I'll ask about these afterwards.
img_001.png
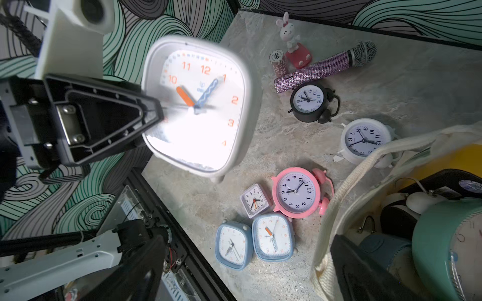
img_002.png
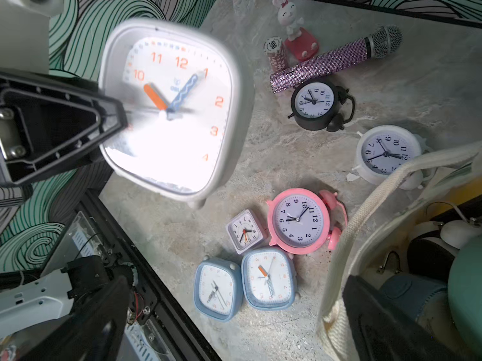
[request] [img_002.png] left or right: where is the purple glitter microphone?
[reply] right
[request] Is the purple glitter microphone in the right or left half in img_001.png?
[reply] right
